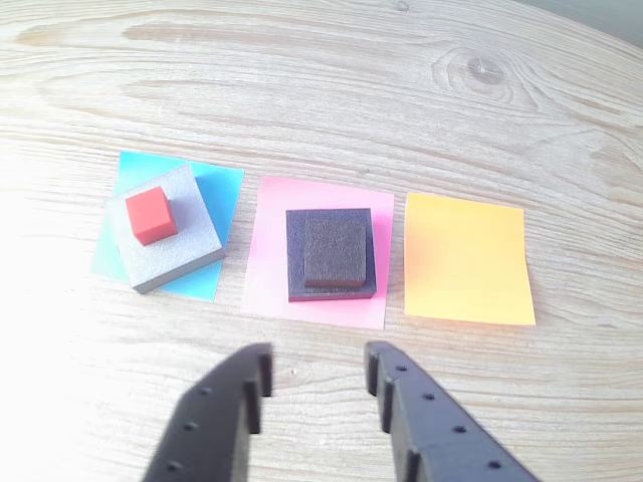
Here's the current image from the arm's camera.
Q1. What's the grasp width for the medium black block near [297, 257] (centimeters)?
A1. 6.1

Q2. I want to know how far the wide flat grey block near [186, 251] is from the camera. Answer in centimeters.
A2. 31.7

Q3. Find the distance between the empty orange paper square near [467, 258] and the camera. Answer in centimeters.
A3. 34.3

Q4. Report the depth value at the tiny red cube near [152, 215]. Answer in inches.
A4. 12.0

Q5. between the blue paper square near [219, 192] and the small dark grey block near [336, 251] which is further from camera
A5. blue paper square

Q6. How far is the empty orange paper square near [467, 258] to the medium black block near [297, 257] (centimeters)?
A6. 13.4

